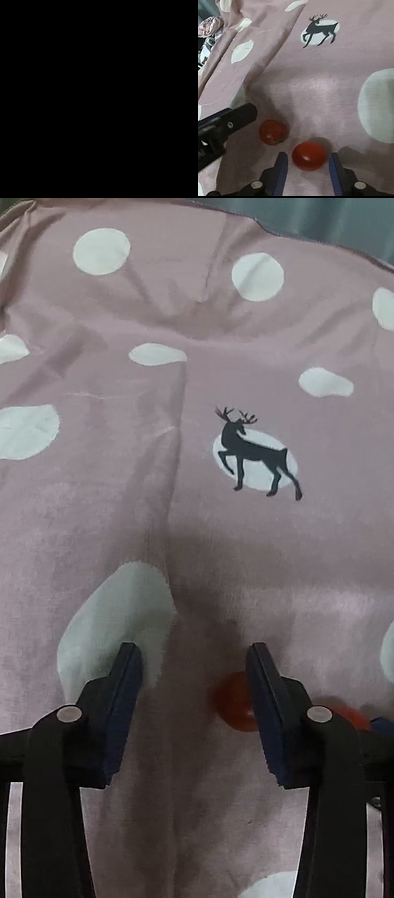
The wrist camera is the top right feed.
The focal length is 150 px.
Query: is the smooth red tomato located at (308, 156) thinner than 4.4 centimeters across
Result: Yes.
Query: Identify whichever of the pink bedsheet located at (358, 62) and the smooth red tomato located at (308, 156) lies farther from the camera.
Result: The pink bedsheet.
